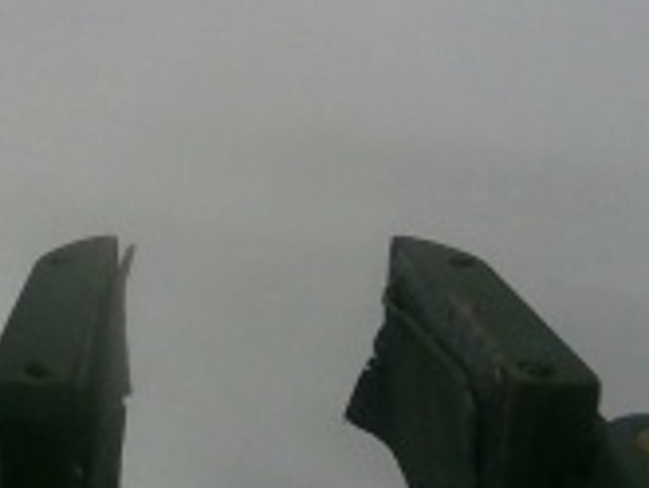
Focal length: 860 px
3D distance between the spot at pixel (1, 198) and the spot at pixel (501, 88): 11.3cm
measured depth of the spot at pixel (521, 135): 18.4cm
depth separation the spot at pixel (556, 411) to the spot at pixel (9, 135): 12.4cm
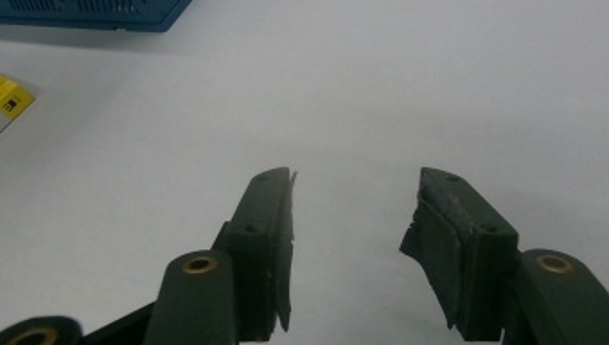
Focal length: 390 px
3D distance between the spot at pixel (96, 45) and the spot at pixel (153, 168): 14.2cm
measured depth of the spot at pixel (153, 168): 20.0cm
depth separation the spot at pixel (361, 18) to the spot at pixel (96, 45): 6.5cm
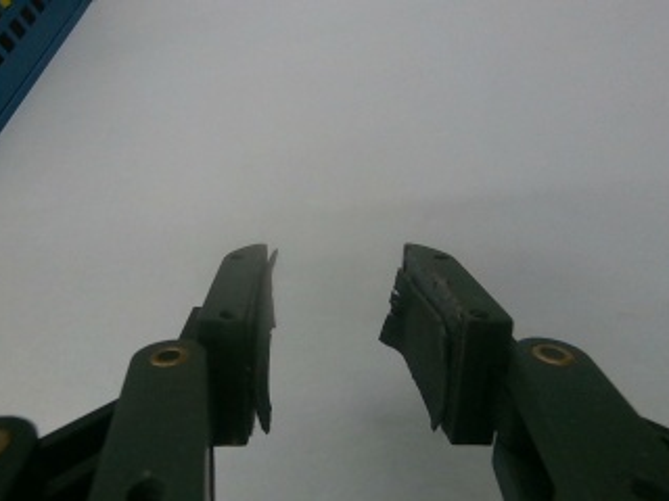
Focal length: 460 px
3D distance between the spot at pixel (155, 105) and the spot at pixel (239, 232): 12.8cm
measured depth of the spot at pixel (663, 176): 15.3cm
